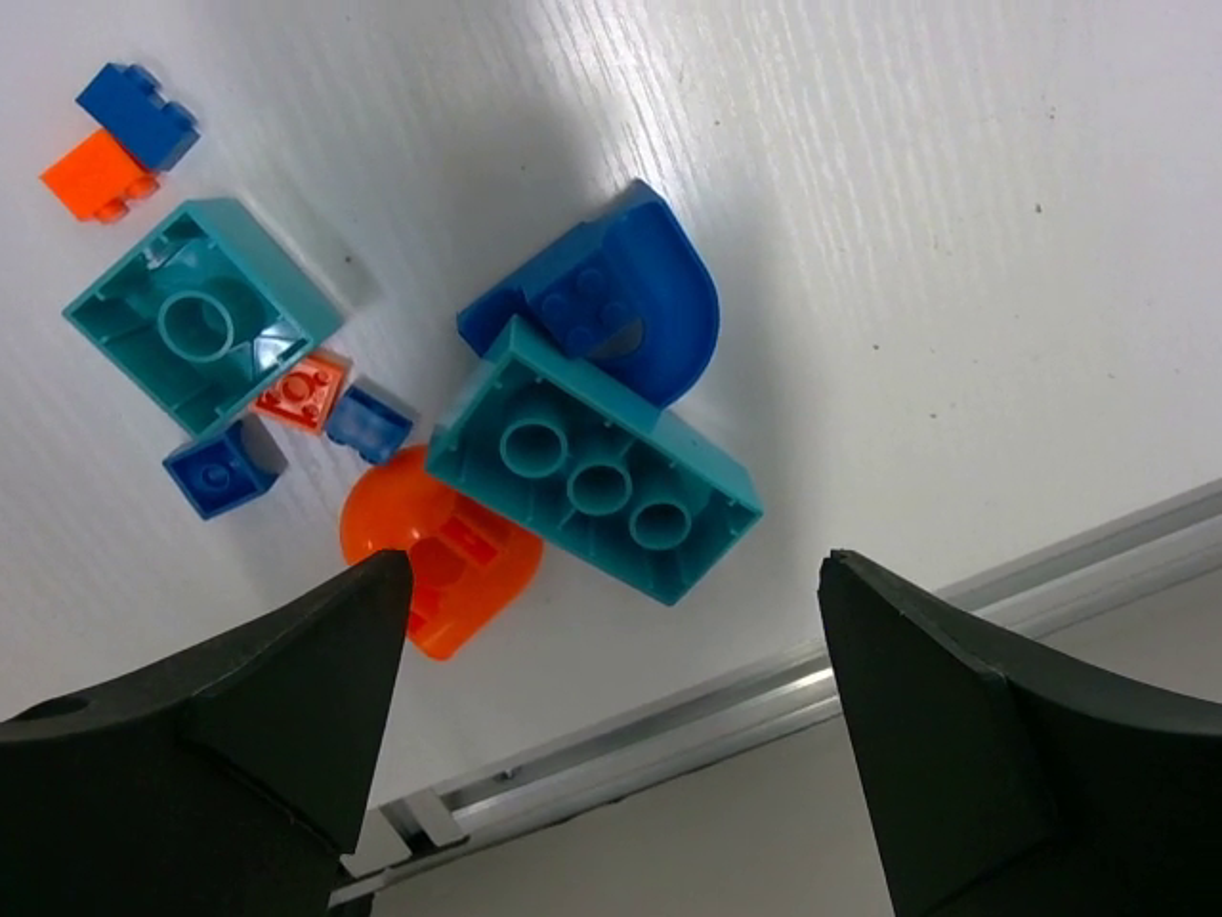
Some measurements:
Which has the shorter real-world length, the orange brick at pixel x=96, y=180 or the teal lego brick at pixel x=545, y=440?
the orange brick
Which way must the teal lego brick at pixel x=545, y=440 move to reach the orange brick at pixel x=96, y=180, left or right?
left
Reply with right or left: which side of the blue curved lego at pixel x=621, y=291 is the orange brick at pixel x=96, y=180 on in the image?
left
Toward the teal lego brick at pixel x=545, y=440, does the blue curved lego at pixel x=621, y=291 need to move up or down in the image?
down
